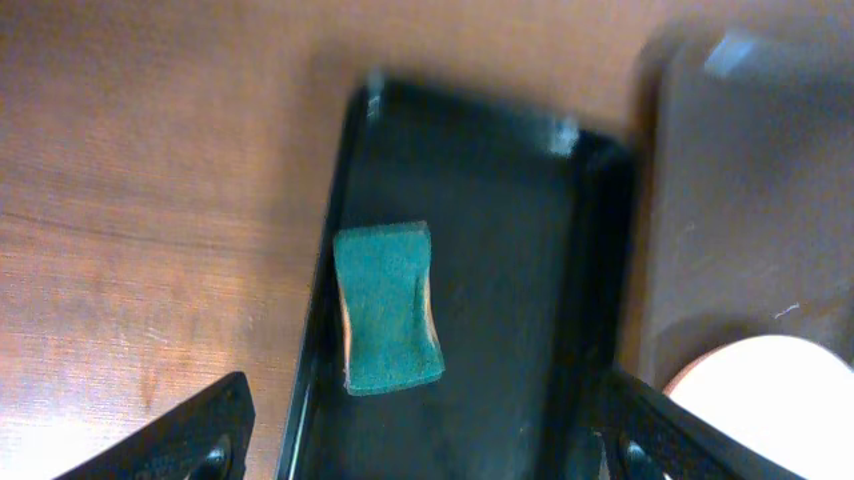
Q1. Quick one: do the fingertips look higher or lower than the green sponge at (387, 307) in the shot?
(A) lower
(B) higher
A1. A

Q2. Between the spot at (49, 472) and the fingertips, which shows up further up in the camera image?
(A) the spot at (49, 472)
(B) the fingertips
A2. B

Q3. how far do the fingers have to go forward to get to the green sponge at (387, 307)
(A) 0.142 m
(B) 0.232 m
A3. A

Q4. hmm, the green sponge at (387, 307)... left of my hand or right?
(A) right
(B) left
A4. B

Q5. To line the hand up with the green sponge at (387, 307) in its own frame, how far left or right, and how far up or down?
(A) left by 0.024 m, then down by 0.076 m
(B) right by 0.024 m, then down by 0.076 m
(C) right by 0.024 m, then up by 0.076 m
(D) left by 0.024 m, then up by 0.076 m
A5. A

